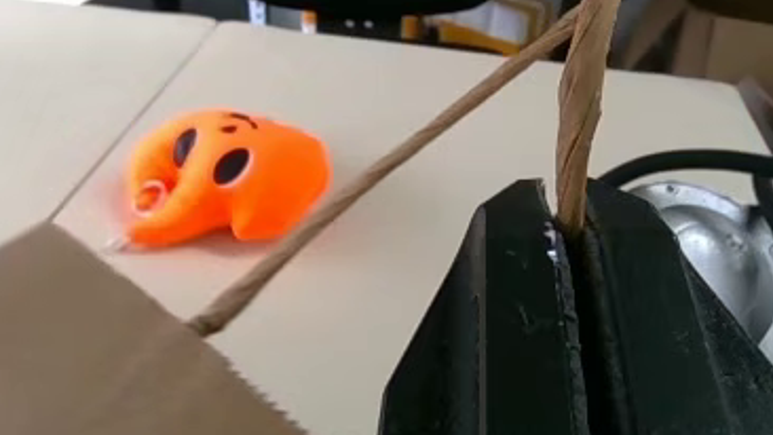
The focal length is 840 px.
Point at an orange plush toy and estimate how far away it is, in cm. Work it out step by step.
Position in the image: (218, 169)
Edge pixels: (128, 181), (328, 169)
Size in pixels = √((328 − 128)² + (181 − 169)²) = 200 px
Real size ≈ 9.8 cm
Distance = focal length × real size / size in pixels = 840 × 9.8 / 200 = 41.2 cm
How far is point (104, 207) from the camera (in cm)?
41.5
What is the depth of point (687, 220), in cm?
23.3
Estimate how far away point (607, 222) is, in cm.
8.0
